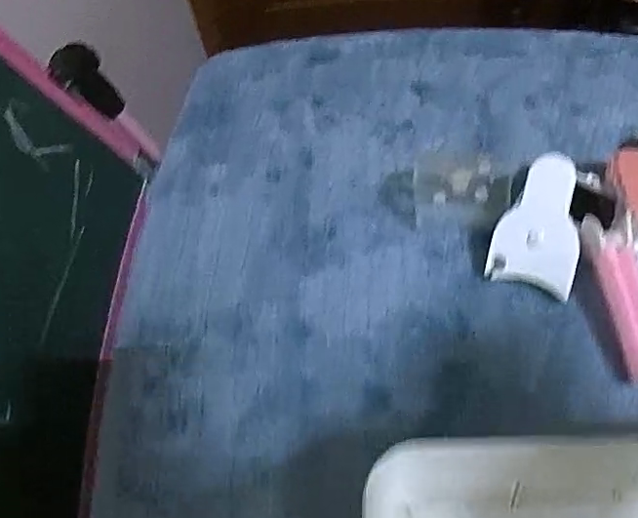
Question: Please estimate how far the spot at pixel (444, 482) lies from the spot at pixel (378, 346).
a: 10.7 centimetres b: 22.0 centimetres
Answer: a

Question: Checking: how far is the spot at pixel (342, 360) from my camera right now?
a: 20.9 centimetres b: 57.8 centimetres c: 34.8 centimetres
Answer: c

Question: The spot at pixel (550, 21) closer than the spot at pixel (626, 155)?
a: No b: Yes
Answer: a

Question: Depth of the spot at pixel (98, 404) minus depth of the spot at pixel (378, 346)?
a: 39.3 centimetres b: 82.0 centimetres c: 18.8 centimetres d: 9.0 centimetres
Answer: c

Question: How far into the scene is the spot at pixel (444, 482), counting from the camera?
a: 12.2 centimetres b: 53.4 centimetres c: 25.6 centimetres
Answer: c

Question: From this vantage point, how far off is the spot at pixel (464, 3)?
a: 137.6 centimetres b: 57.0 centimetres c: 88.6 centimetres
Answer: a

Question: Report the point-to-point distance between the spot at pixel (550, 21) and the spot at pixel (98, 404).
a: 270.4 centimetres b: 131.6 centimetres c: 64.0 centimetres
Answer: b

